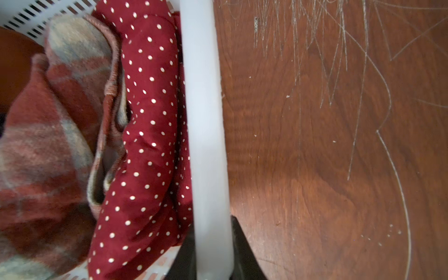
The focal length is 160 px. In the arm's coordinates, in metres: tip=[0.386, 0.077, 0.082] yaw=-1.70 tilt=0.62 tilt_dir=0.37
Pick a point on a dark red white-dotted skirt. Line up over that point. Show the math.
Dark red white-dotted skirt: at (145, 120)
Going straight down, the gripper lands at: (242, 195)
Error right in the image ≈ -0.078 m
Error up in the image ≈ 0.068 m
Image right, in the arm's axes = (cos(yaw), sin(yaw)) = (cos(-1.70), sin(-1.70)) = (-0.129, -0.992)
Image up, in the arm's axes = (-sin(yaw), cos(yaw)) = (0.992, -0.129)
Move = error right × image right + error up × image up = -0.078 × (-0.129, -0.992) + 0.068 × (0.992, -0.129) = (0.078, 0.069) m
New position = tip + move = (0.386, 0.077) + (0.078, 0.069) = (0.464, 0.146) m
Distance to move = √(0.078² + 0.069²) = 0.104 m
Lined up before moving (within 0.02 m)? 0.104 ≥ 0.02, so no
